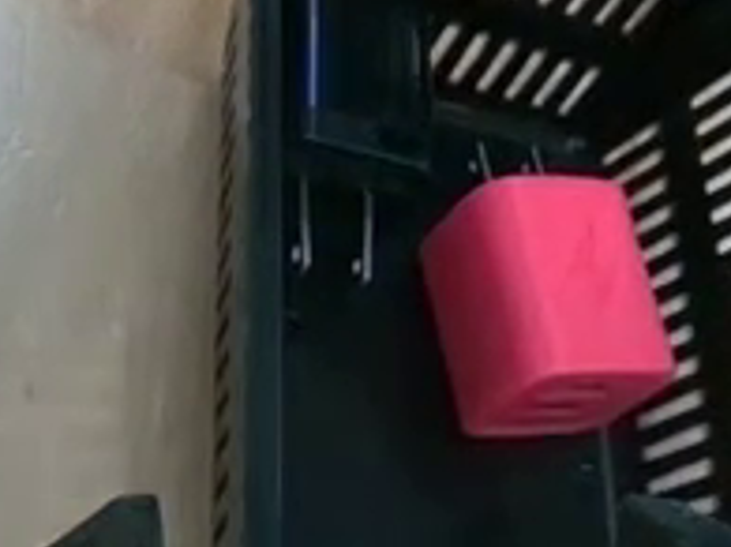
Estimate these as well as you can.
Q: How far away does point (140, 369) sit from the point where this was shot? No need to be exact. Reply in plain English.
A: Point (140, 369) lies at roughly 0.21m from the camera.
Q: Tell me the distance from the camera to the red cube at (537, 305). No need to be exact. Reply in plain English.
A: The red cube at (537, 305) sits 0.21m from the camera.
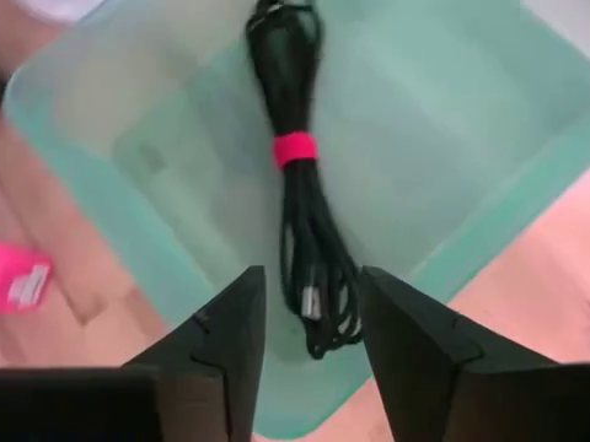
Q: How far away does point (371, 421) sit from the point where this was shot? No need to be exact. Reply in plain English.
A: Point (371, 421) lies at roughly 0.19m from the camera.
Q: Tell me the distance from the camera to point (366, 375). No need to be exact. Reply in plain English.
A: Point (366, 375) sits 0.20m from the camera.
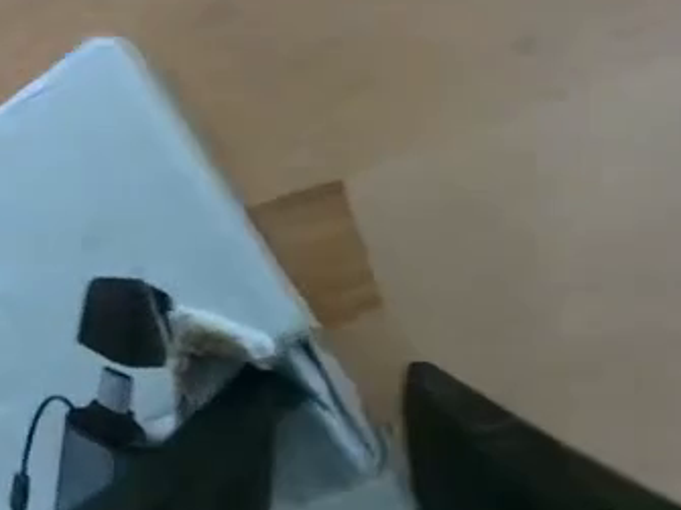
Q: How far away does point (391, 122) sit from the point where this was shot? No need to be exact. Reply in plain English.
A: Point (391, 122) lies at roughly 0.09m from the camera.
Q: Tell me the distance from the camera to point (222, 45). No need to be exact. Reply in plain English.
A: Point (222, 45) sits 0.09m from the camera.
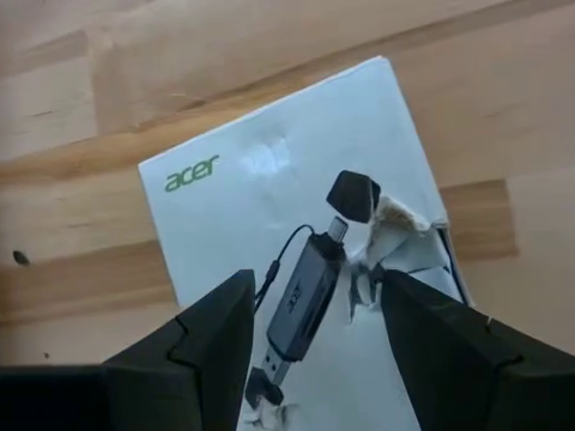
Q: How far away does the dark adapter at (300, 293) sit from the point where this was shot? No need to be exact. Reply in plain English.
A: The dark adapter at (300, 293) lies at roughly 0.13m from the camera.
Q: Tell me the distance from the camera to point (126, 18). No need to be exact. Reply in plain English.
A: Point (126, 18) sits 0.17m from the camera.
